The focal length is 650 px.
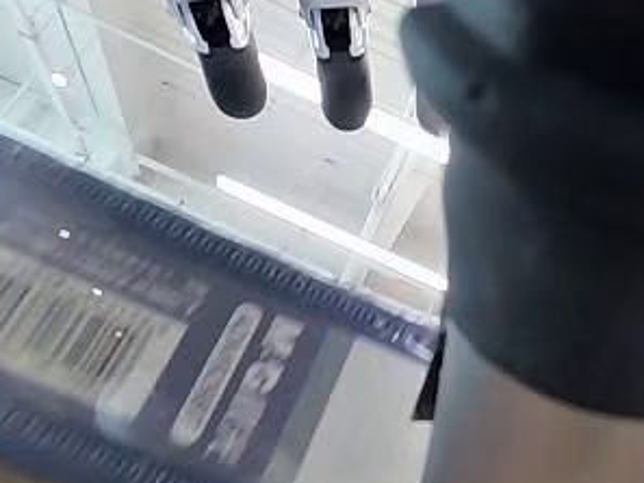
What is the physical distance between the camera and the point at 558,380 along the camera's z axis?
6.5cm

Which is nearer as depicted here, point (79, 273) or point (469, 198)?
point (469, 198)

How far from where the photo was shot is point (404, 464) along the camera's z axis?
0.495 feet

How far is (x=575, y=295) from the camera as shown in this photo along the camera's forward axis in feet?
0.195

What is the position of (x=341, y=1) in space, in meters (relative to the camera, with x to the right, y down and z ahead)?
(0.005, -0.057, 0.157)

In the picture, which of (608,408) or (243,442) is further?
(243,442)

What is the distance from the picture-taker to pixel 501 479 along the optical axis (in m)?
0.074

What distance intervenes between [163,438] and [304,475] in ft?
0.104

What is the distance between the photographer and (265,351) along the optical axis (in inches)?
6.23

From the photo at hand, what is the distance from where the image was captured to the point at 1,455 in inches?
5.89

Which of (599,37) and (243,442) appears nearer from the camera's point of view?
(599,37)

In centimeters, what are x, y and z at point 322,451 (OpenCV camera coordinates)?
(0.0, 4.8, 15.1)

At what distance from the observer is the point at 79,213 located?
0.156 m

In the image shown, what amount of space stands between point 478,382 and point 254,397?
0.092m

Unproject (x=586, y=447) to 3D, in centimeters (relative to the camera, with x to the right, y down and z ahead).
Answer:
(2.9, 2.2, 6.8)

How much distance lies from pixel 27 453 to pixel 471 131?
0.131 meters

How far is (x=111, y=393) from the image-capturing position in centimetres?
15.3

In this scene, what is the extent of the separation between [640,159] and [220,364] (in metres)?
0.122

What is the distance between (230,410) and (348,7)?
99mm

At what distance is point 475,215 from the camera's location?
62 mm

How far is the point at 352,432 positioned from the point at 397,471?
1.4cm
